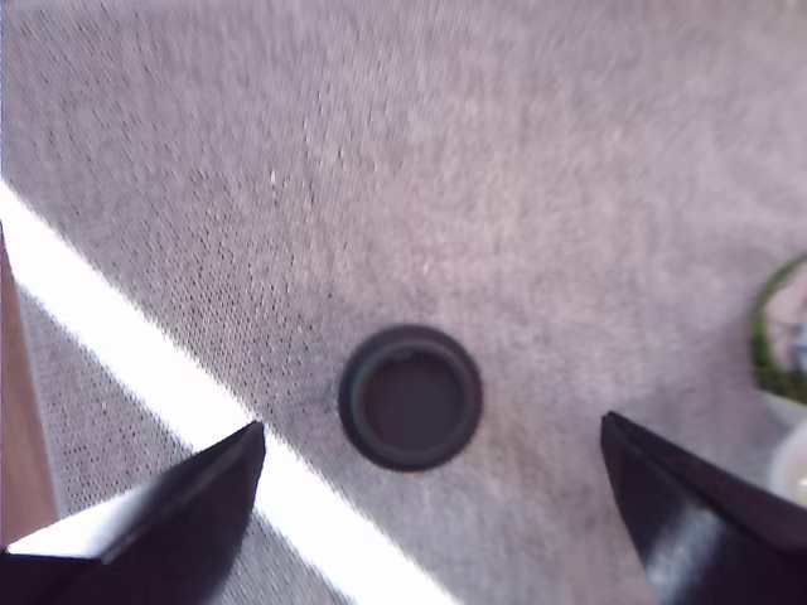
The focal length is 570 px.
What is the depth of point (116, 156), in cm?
16.5
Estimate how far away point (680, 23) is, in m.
0.184
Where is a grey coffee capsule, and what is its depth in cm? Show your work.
Location: (411, 398)
Endpoints: (339, 384), (481, 412)
Span in the image = sqrt((481 - 339)**2 + (412 - 384)**2) = 145 px
Actual span ~ 3.6 cm
Depth = focal length * actual span / span in the image = 570 * 3.6 / 145 = 14.2 cm
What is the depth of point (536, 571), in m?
0.186
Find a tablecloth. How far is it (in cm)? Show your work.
Location: (505, 190)
Endpoints: (23, 302), (750, 302)
Span in the image = 750 - 23 = 727 px
Actual span ~ 22.5 cm
Depth = focal length * actual span / span in the image = 570 * 22.5 / 727 = 17.6 cm
